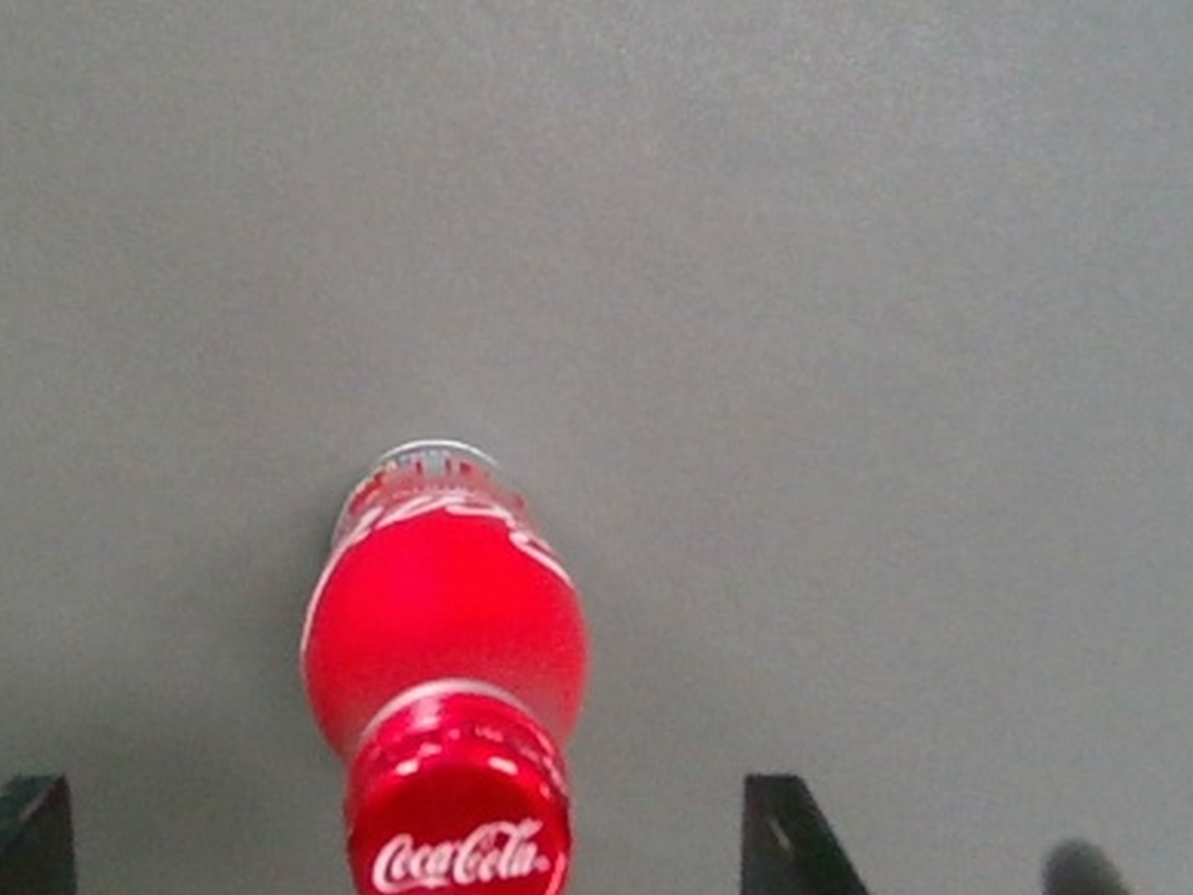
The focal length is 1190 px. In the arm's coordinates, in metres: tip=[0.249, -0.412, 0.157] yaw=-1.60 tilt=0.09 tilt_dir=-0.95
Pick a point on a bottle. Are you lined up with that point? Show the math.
Bottle: at (443, 623)
Where the gripper would land: (393, 784)
Error right in the picture ≈ 0.009 m
Error up in the picture ≈ 0.014 m
Picture right, in the arm's axes = (cos(yaw), sin(yaw)) = (cos(-1.60), sin(-1.60)) = (-0.029, -1.000)
Picture up, in the arm's axes = (-sin(yaw), cos(yaw)) = (1.000, -0.029)
Move = error right * picture right + error up * picture up = 0.009 * (-0.029, -1.000) + 0.014 * (1.000, -0.029) = (0.014, -0.009) m
Target = tip + move = (0.249, -0.412) + (0.014, -0.009) = (0.263, -0.421) m
Length of the move = sqrt(0.014^2 + (-0.009)^2) = 0.017 m
Lined up (within 0.02 m)? 0.017 < 0.02, so yes
